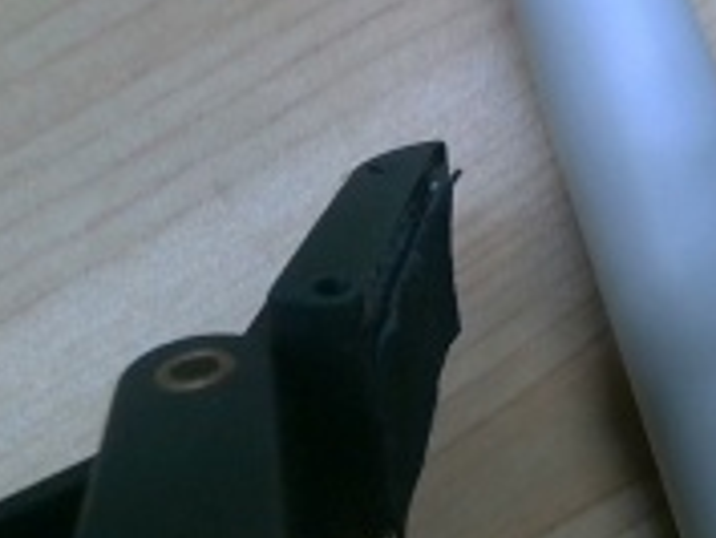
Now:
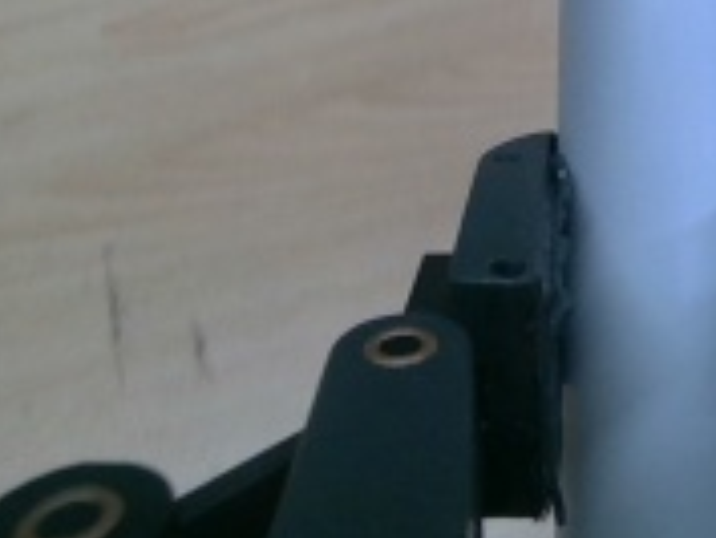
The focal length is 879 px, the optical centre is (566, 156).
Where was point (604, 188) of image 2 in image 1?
moved
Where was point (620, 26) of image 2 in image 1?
moved
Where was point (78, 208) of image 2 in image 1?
out of view
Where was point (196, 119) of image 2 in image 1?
out of view
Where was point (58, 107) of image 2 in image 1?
out of view
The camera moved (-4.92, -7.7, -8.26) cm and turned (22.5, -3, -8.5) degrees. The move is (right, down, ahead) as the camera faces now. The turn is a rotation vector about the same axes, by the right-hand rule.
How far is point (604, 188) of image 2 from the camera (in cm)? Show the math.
Match in image 1: it moved, so can't triangulate
Depth ~ 8.5 cm
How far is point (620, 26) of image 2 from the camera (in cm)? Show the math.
Match in image 1: it moved, so can't triangulate
Depth ~ 8.6 cm
